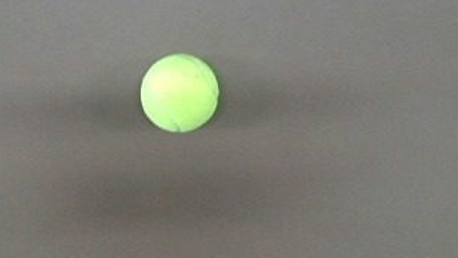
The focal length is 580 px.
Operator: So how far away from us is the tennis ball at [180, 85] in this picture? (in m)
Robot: 0.47 metres
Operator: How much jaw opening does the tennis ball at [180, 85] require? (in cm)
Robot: 6 centimetres
